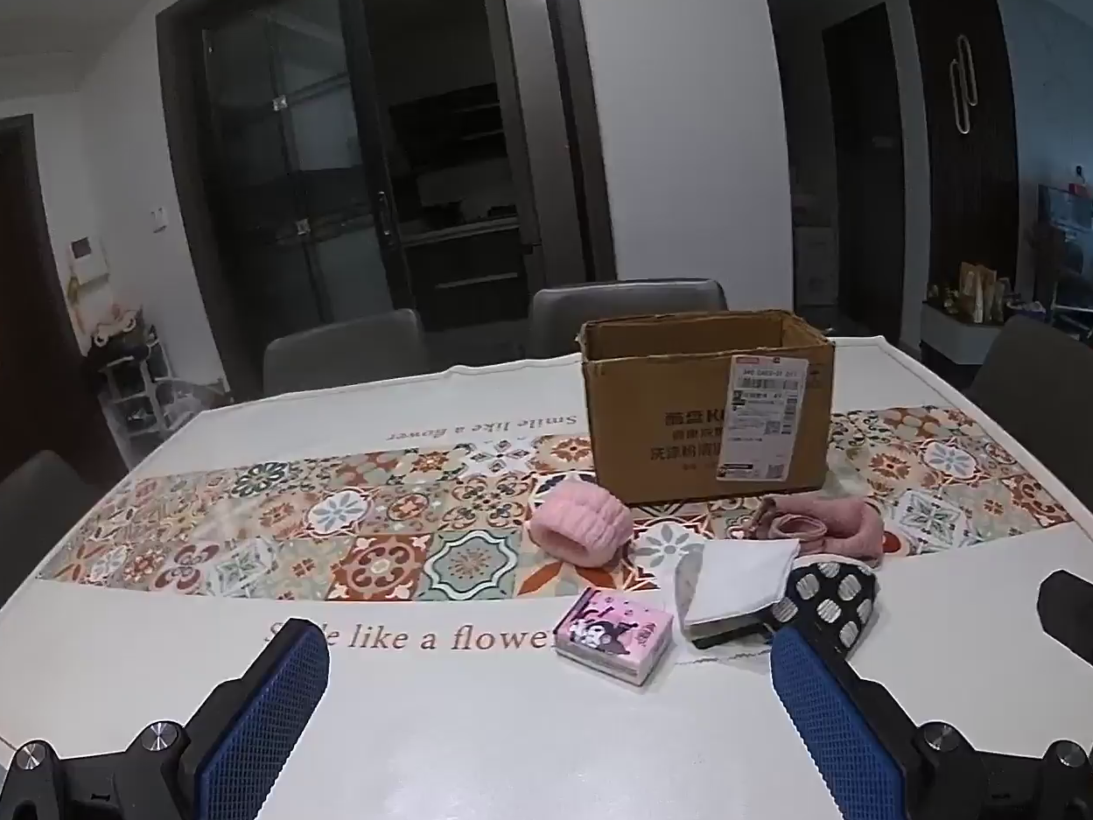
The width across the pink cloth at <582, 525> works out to 7.4 cm.
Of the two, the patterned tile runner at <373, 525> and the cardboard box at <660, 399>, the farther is the patterned tile runner.
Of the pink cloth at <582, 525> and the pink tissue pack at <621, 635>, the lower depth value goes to the pink tissue pack.
